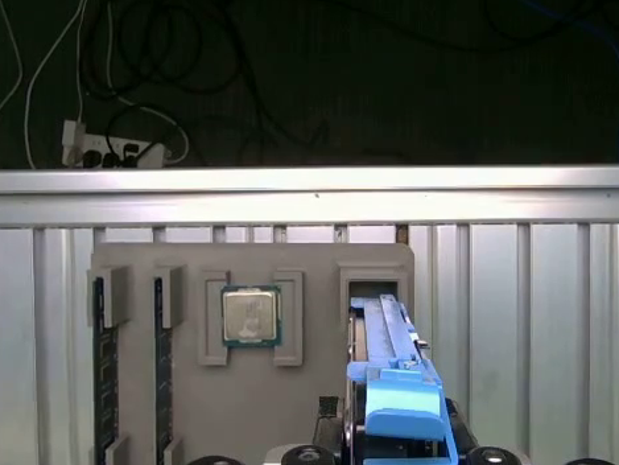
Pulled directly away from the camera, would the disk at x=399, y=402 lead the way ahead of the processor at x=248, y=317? No.
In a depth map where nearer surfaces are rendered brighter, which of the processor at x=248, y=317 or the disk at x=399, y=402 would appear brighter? The disk.
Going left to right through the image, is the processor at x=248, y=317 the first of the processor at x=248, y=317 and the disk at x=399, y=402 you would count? Yes.
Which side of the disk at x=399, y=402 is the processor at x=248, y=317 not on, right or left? Right.
